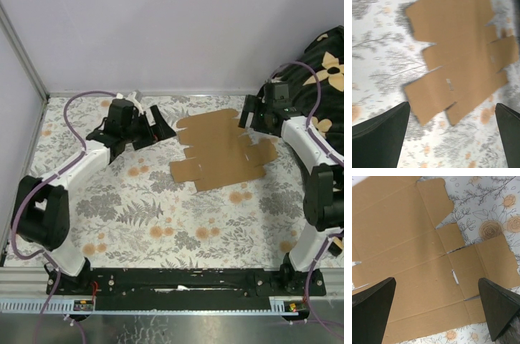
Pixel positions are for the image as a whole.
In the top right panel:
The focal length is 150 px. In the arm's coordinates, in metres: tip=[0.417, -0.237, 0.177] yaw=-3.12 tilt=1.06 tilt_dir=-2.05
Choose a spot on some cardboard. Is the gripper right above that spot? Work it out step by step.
Cardboard: pixel (463, 69)
Going straight down, the gripper lands at: (395, 95)
Error right in the picture ≈ 0.162 m
Error up in the picture ≈ 0.059 m
Picture right, in the arm's axes = (cos(yaw), sin(yaw)) = (cos(-3.12), sin(-3.12)) = (-1.000, -0.022)
Picture up, in the arm's axes = (-sin(yaw), cos(yaw)) = (0.022, -1.000)
Move = error right × picture right + error up × picture up = 0.162 × (-1.000, -0.022) + 0.059 × (0.022, -1.000) = (-0.161, -0.063) m
New position = tip + move = (0.417, -0.237) + (-0.161, -0.063) = (0.256, -0.300) m
Distance to move = √((-0.161)² + (-0.063)²) = 0.173 m
Lined up (within 0.02 m)? 0.173 ≥ 0.02, so no
